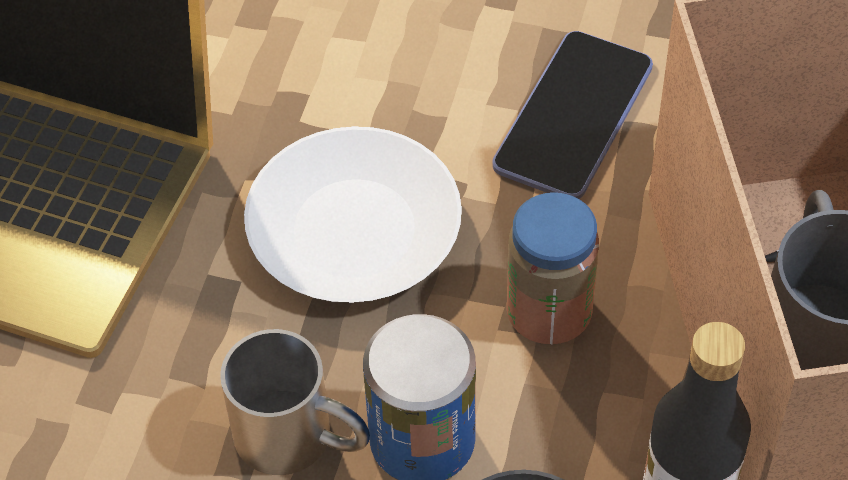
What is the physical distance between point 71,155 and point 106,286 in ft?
0.42

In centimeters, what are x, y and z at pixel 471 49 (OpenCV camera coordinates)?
(3.9, -15.5, 149.7)

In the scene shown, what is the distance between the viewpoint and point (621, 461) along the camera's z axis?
127.6cm

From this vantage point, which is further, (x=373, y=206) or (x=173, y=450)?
(x=373, y=206)

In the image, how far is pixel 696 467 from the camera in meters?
1.12

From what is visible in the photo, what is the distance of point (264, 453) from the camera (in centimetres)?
125.2

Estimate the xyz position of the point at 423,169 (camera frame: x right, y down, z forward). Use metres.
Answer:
(0.000, -0.054, 1.405)

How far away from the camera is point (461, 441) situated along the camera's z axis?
123.8 cm

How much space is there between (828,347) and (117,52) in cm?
57.6

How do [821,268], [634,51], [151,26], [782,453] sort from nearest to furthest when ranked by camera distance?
[782,453] → [821,268] → [151,26] → [634,51]

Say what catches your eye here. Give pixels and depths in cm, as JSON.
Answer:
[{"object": "bottle", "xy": [703, 414], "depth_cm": 109.5}]

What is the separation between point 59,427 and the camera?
4.268ft

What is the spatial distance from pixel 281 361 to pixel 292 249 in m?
0.13

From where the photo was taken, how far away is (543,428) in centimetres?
129.3

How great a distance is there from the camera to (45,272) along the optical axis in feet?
4.47

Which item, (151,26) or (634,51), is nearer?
(151,26)

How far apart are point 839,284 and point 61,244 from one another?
0.57 metres

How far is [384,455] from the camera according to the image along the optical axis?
49.23 inches
